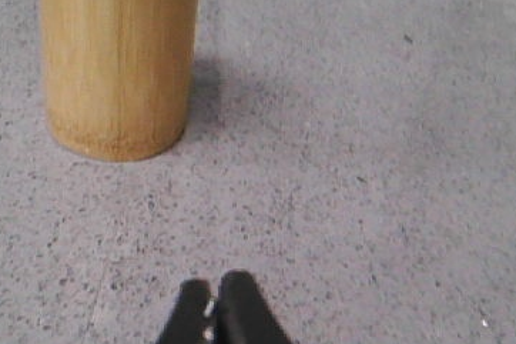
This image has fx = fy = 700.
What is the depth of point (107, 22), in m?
0.32
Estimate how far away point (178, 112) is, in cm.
38.0
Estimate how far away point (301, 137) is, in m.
0.41
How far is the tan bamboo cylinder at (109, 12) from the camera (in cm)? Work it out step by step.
Actual span ≈ 7.4 cm
Opposite edges: (40, 12), (195, 12)
Span in pixels = 195 − 40 = 155 px
Distance from the camera = focal length × actual span / span in pixels = 700 × 7.4 / 155 = 33.4 cm
